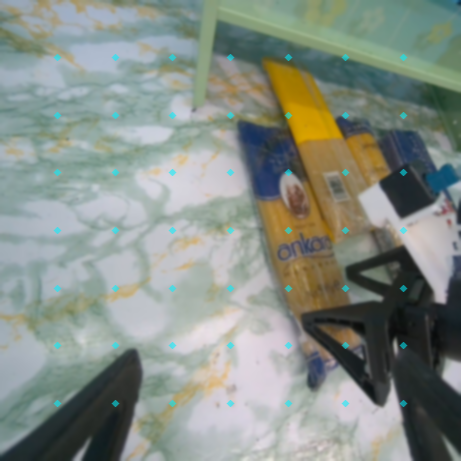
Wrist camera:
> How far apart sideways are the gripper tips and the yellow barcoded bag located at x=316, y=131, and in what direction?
About 70 mm right, I think.
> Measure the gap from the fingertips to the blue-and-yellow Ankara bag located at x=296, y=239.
Distance is 185 mm.
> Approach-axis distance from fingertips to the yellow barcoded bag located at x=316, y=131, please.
About 289 mm.
